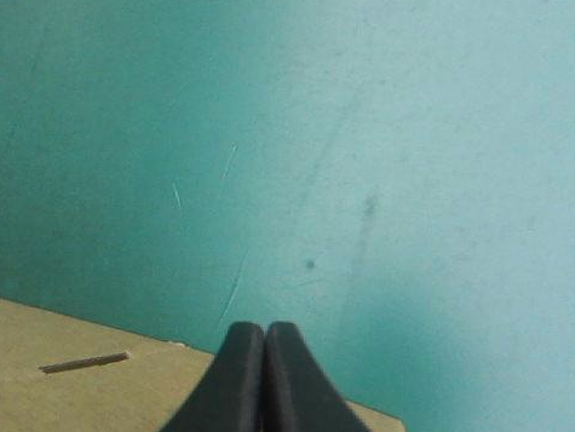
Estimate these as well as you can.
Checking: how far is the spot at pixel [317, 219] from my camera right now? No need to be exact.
28 centimetres
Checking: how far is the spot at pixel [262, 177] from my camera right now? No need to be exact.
29 centimetres
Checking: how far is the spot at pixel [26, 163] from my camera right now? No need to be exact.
31 centimetres
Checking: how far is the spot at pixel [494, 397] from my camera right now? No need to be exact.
26 centimetres
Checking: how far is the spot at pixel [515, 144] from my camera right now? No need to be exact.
27 centimetres
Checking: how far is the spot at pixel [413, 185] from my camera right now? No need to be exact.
27 centimetres
